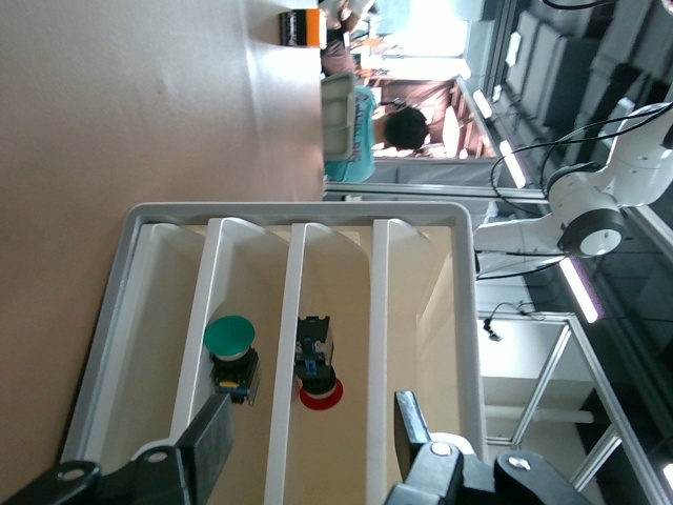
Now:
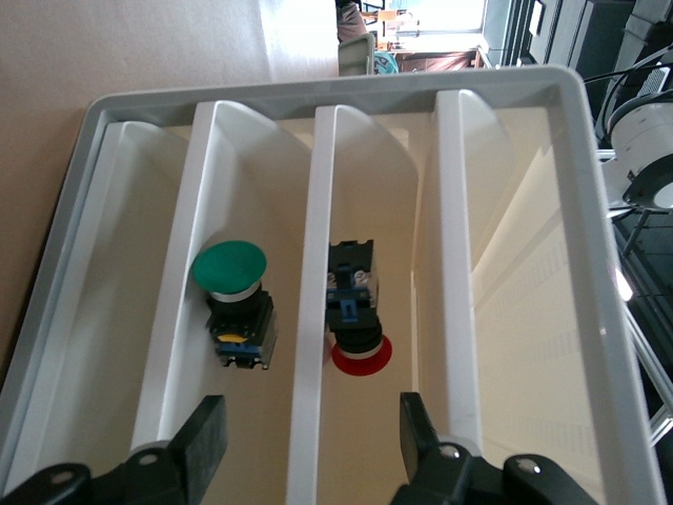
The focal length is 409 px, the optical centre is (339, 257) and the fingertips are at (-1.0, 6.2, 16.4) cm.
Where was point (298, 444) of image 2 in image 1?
[273, 459]
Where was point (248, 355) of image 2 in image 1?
[239, 395]
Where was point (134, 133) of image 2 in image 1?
[161, 231]
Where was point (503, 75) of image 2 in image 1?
[420, 206]
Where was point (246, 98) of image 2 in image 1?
[244, 213]
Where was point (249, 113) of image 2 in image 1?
[246, 224]
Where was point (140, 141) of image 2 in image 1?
[165, 237]
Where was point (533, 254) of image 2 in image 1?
[444, 326]
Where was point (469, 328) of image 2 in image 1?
[382, 386]
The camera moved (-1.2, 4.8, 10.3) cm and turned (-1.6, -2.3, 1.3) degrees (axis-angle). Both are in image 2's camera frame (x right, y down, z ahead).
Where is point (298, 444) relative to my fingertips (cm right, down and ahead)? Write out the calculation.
Match in image 1: (273, 459)
Lens distortion: small
With the camera's turn undone = (273, 459) rotated by (1.6, 2.3, -1.3) degrees = (295, 445)
Parallax in x = 295 - 298 = -3 px, too small to triangulate
Depth by eye ≈ 17.1 cm
Right of the camera = (x - centre x) * depth / focal length = (298 - 339) * 17.1 / 409 = -1.7 cm
Down from the camera = (y - centre y) * depth / focal length = (444 - 257) * 17.1 / 409 = 7.8 cm
From the fingertips = (right, down, depth) - fingertips = (-1.7, 7.8, 17.1) - (-1.0, 6.2, 16.4) = (-0.7, 1.6, 0.7) cm
Between the fingers? maybe
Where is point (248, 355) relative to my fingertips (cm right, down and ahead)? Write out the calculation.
Match in image 1: (239, 395)
Lens distortion: small
With the camera's turn undone = (239, 395) rotated by (1.6, 2.3, -1.3) degrees = (260, 383)
Parallax in y = 383 - 355 = 28 px
Pixels from centre = 383 - 257 = 126 px
Depth = (focal length * move down - pixels from centre * move ahead) / parallax = (409 * 4.8 - 126 * 10.3) / 28 = (1963.2 - 1297.8) / 28 = 665.4 / 28 = 23.8 cm
Right of the camera = (x - centre x) * depth / focal length = (248 - 339) * 23.8 / 409 = -5.3 cm
Down from the camera = (y - centre y) * depth / focal length = (355 - 257) * 23.8 / 409 = 5.7 cm
From the fingertips = (right, down, depth) - fingertips = (-5.3, 5.7, 23.8) - (-1.0, 6.2, 16.4) = (-4.3, -0.5, 7.4) cm
Between the fingers? no
